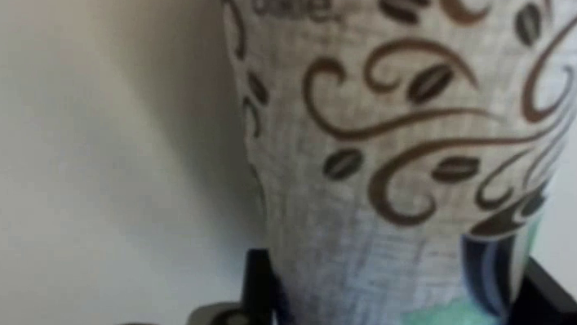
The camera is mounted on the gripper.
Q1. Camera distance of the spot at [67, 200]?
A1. 175 mm

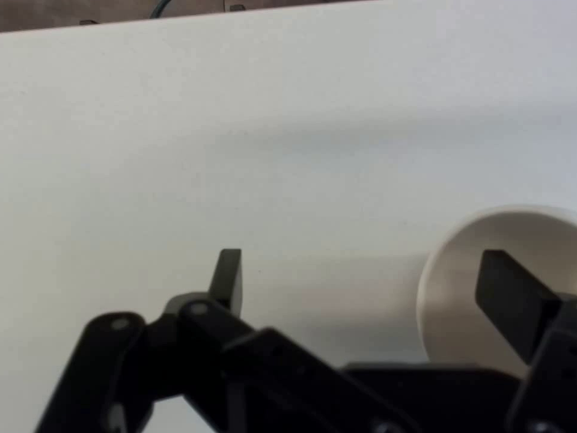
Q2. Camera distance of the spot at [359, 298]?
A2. 250 mm

